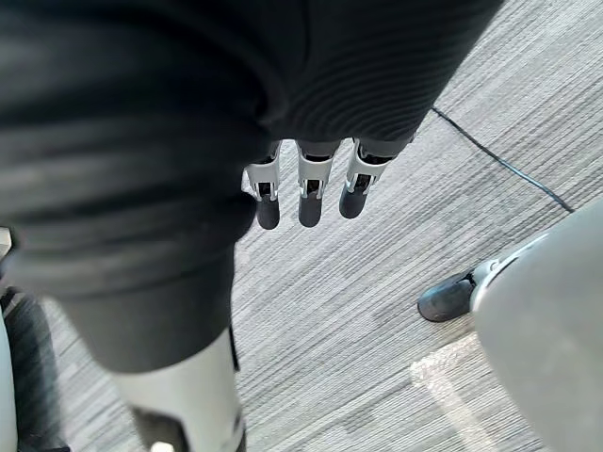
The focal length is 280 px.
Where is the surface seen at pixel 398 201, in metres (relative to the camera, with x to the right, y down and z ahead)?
(0.209, -0.074, 0.566)

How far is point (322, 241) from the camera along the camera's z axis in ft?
2.08

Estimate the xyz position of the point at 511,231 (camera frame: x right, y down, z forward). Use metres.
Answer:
(0.371, -0.012, 0.483)

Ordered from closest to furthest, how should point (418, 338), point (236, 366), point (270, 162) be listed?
point (236, 366) → point (270, 162) → point (418, 338)

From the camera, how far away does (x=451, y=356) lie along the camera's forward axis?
19.78 inches

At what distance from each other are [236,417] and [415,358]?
1.770ft

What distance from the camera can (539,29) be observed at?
0.49m

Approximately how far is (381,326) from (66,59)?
1.952 feet

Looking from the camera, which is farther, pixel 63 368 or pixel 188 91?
pixel 63 368

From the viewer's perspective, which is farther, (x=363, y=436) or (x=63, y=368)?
(x=63, y=368)

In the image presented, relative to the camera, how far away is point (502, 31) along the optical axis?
20.15 inches

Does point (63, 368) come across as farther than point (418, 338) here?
Yes

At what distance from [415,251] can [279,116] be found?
0.54 meters

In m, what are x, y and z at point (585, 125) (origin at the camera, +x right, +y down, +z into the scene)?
(0.475, -0.183, 0.450)

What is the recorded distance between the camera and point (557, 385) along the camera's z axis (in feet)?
0.55

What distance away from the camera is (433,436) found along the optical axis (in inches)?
19.66

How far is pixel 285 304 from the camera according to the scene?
0.66 m

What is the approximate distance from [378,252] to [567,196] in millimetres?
314

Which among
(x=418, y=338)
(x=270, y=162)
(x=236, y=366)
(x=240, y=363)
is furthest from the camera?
(x=240, y=363)

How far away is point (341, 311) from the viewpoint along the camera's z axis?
599 millimetres

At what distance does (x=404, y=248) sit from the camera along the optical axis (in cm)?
55.5

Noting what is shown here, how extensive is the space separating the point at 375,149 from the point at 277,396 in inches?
26.48

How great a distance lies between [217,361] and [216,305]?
1.4 cm
